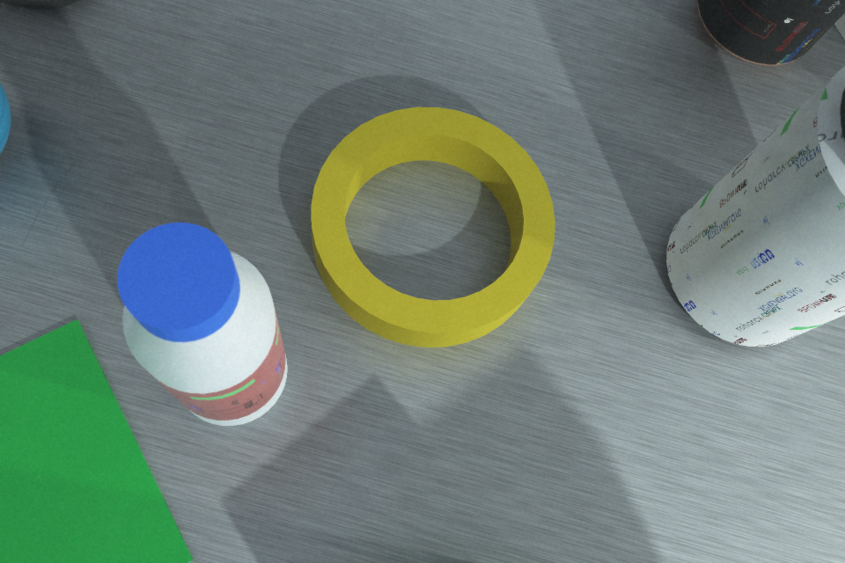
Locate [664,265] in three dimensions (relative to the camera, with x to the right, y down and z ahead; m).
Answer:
(0.112, -0.008, 0.349)

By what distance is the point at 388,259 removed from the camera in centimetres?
33.4

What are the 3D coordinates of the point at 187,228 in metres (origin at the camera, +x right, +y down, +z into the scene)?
(-0.063, -0.014, 0.203)

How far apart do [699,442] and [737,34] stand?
203 millimetres

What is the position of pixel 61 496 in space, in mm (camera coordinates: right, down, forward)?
(-136, 81, 285)

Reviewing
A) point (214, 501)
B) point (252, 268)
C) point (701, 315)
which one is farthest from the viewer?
point (701, 315)

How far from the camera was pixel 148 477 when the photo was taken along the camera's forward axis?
0.291m

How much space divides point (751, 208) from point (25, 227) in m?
0.291

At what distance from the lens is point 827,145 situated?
0.767ft

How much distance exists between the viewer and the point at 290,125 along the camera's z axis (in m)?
0.350

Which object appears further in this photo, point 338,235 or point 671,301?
point 671,301

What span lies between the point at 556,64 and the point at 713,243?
0.428 ft

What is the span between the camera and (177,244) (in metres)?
0.201

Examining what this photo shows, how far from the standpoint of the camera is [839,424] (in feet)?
1.094

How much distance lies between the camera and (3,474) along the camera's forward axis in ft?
0.937

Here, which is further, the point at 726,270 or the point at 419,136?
the point at 419,136

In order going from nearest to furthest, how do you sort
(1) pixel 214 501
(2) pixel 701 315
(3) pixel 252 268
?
(3) pixel 252 268 → (1) pixel 214 501 → (2) pixel 701 315

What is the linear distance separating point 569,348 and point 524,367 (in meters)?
0.023

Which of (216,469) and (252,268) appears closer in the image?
(252,268)

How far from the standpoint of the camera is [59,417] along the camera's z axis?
0.294 m

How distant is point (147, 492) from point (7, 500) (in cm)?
5.0

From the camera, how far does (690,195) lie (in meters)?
0.362

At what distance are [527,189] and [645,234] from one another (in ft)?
0.220
